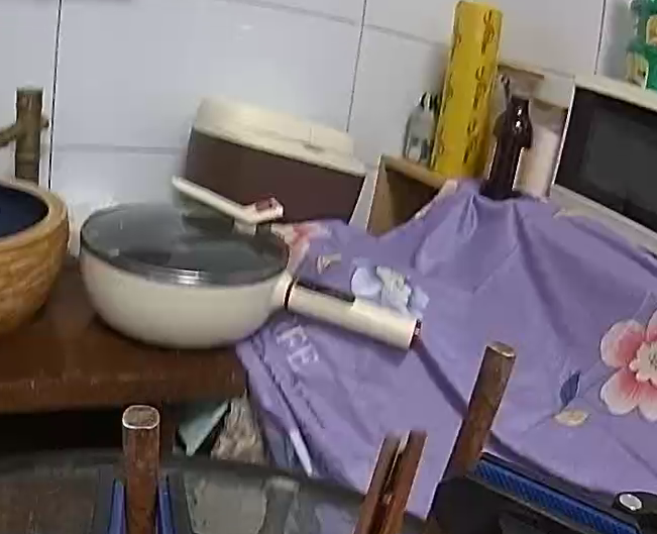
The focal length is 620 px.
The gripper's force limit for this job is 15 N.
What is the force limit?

15 N

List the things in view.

Lidded pan, woven basket, flowered cloth, bottles, yellow roll, microwave, brown and cream container

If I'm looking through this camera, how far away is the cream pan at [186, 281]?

71.4 cm

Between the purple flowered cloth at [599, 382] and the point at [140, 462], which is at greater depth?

the purple flowered cloth

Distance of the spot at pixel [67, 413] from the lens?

78.6 cm

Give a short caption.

Lidded pan beside a floral cloth

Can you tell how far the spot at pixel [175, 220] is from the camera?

86.6 cm

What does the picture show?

A cream pan with a glass lid sits on a dark wooden surface beside a purple flowered cloth, with a microwave and bottles behind.

